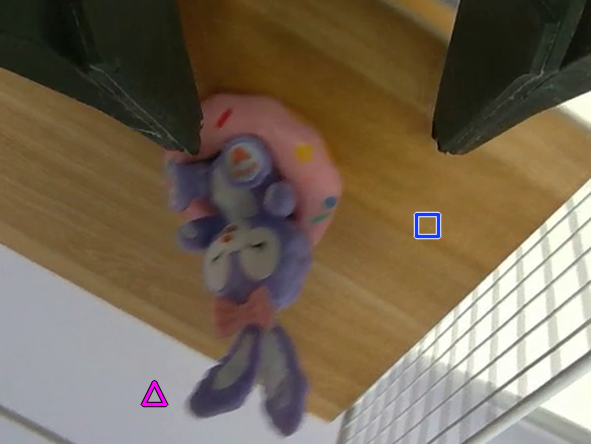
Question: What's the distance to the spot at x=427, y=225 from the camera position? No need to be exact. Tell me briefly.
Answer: Estimated at 185 mm.

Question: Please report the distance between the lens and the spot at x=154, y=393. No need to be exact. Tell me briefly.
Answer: 477 mm, roughly.

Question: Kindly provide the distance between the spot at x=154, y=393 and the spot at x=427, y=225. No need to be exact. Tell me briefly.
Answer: Just about 372 mm.

